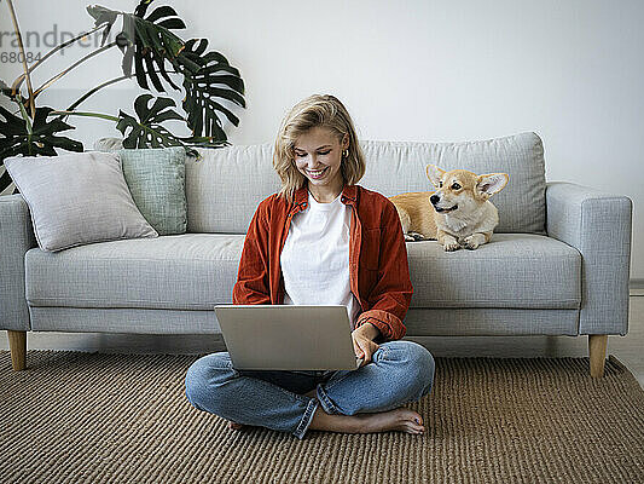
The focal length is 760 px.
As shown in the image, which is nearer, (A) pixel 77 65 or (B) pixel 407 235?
(B) pixel 407 235

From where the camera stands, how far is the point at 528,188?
283 cm

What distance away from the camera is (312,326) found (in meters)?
1.68

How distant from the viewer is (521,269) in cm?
237

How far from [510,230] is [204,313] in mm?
1170

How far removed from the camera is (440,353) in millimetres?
2703

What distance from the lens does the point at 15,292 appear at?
2.52 meters

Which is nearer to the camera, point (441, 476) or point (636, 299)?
point (441, 476)

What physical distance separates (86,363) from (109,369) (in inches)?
5.0

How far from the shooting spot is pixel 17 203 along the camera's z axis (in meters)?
2.50

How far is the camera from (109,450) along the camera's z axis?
187 centimetres

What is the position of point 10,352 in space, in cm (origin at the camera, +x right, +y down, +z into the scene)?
(-114, 41, 276)

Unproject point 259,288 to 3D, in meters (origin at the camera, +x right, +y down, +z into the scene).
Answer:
(-0.17, 0.13, 2.05)

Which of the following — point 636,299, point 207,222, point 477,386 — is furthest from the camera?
point 636,299

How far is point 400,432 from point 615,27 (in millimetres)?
2578

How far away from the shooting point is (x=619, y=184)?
3.76 meters

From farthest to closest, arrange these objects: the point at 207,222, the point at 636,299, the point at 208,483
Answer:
1. the point at 636,299
2. the point at 207,222
3. the point at 208,483

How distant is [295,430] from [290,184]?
2.14ft

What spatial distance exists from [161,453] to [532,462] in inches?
35.1

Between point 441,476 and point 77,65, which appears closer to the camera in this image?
point 441,476

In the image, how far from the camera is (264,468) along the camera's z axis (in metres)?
1.75

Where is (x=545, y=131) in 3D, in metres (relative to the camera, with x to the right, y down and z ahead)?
(1.10, -0.54, 3.73)

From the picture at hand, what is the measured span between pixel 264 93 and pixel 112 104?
787mm
